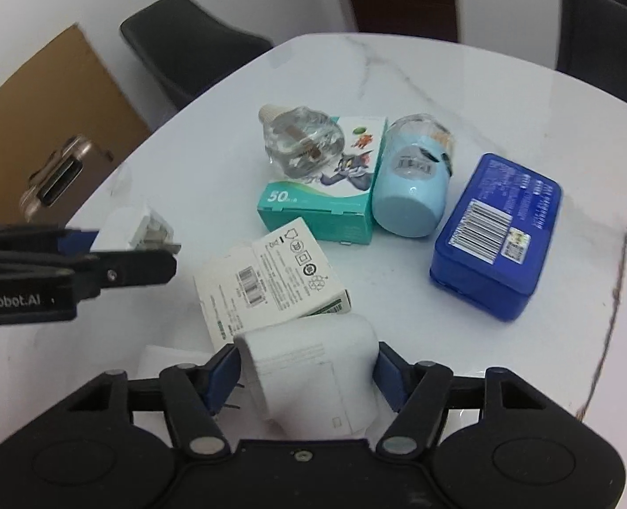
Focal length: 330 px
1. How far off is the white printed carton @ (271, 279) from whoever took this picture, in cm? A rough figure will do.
Approximately 18 cm.
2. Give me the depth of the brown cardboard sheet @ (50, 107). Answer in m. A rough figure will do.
0.86 m.
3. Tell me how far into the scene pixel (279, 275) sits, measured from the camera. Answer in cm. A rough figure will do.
It's 18 cm away.
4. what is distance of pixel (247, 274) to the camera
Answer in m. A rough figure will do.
Roughly 0.18 m from the viewpoint.
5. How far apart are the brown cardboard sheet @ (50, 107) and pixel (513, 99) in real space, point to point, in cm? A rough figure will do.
About 140 cm apart.
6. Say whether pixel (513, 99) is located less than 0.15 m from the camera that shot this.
no
